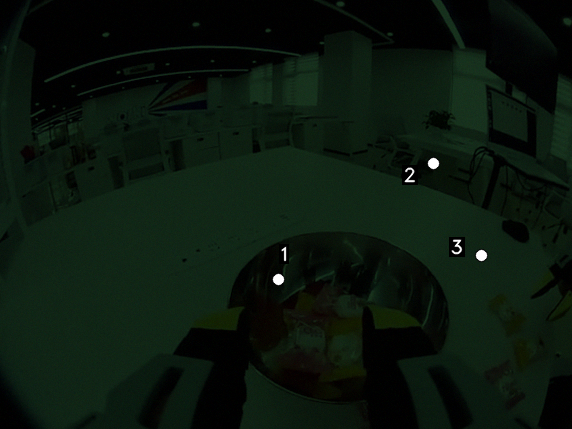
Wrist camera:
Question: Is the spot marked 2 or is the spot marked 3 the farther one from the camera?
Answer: The spot marked 2

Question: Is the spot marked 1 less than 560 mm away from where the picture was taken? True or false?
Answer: True

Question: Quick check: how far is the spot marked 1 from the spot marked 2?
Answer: 2438 mm

